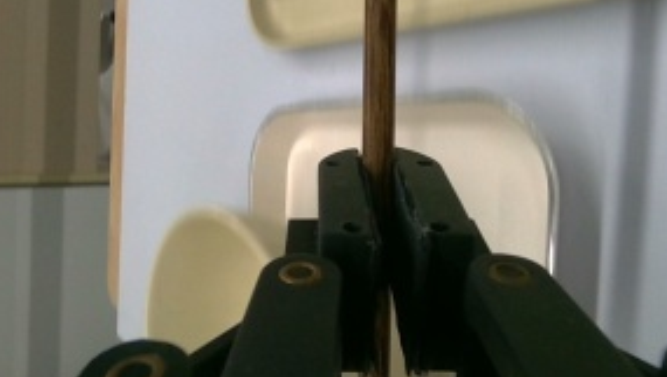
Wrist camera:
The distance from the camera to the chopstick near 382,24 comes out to 9 centimeters.
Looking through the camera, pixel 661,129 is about 13 centimeters away.
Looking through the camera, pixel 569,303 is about 7 centimeters away.
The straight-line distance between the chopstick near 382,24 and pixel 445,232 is 4 centimeters.
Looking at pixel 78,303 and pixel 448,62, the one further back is pixel 78,303.
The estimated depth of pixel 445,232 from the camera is 8 centimeters.
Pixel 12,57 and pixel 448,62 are 137 centimeters apart.
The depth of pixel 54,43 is 130 centimeters.
